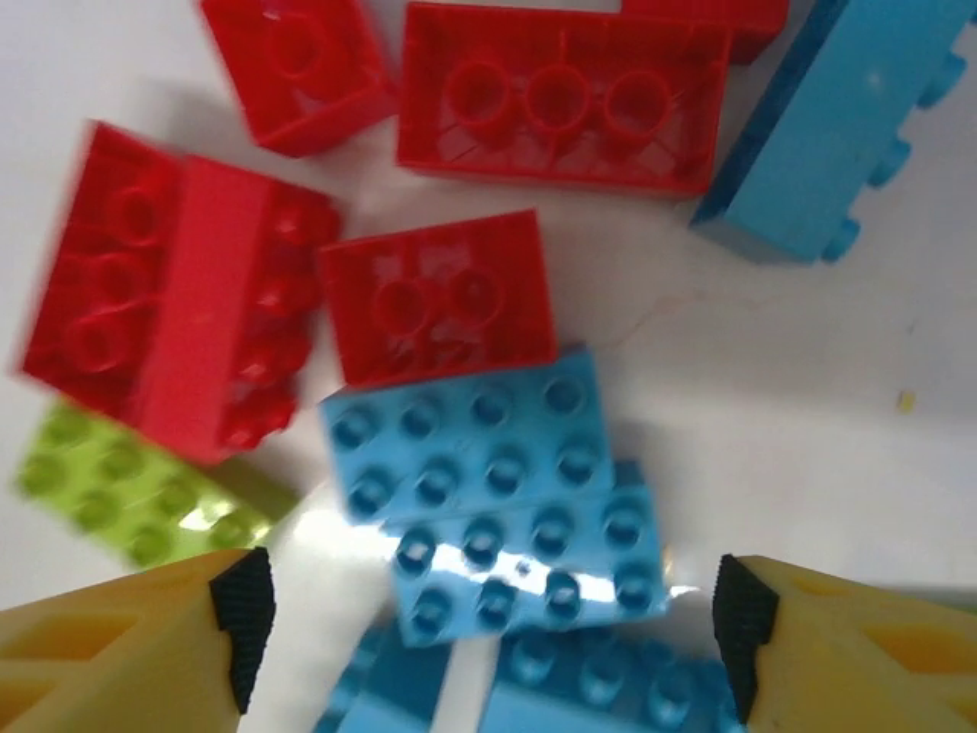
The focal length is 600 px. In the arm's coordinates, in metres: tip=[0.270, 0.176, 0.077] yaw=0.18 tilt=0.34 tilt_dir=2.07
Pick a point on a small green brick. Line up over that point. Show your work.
Small green brick: at (164, 510)
Where the gripper would land: (513, 491)
Gap right in the image ~ -0.086 m
Gap up in the image ~ -0.011 m
Image right, in the arm's axes = (cos(yaw), sin(yaw)) = (cos(0.18), sin(0.18)) = (0.984, 0.179)
Image up, in the arm's axes = (-sin(yaw), cos(yaw)) = (-0.179, 0.984)
Move = gap right * image right + gap up * image up = -0.086 * (0.984, 0.179) + (-0.011) * (-0.179, 0.984) = (-0.083, -0.026) m
Target = tip + move = (0.270, 0.176) + (-0.083, -0.026) = (0.187, 0.150) m
Distance to move = sqrt((-0.083)**2 + (-0.026)**2) = 0.087 m
Lined up before the move (within 0.02 m)? 0.087 >= 0.02, so no
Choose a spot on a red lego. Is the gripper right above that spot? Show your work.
Red lego: at (438, 301)
Where the gripper would land: (513, 491)
Gap right in the image ~ -0.017 m
Gap up in the image ~ 0.042 m
Image right, in the arm's axes = (cos(yaw), sin(yaw)) = (cos(0.18), sin(0.18)) = (0.984, 0.179)
Image up, in the arm's axes = (-sin(yaw), cos(yaw)) = (-0.179, 0.984)
Move = gap right * image right + gap up * image up = -0.017 * (0.984, 0.179) + 0.042 * (-0.179, 0.984) = (-0.024, 0.038) m
Target = tip + move = (0.270, 0.176) + (-0.024, 0.038) = (0.246, 0.214) m
Distance to move = sqrt((-0.024)**2 + 0.038**2) = 0.045 m
Lined up (within 0.02 m)? 0.045 >= 0.02, so no
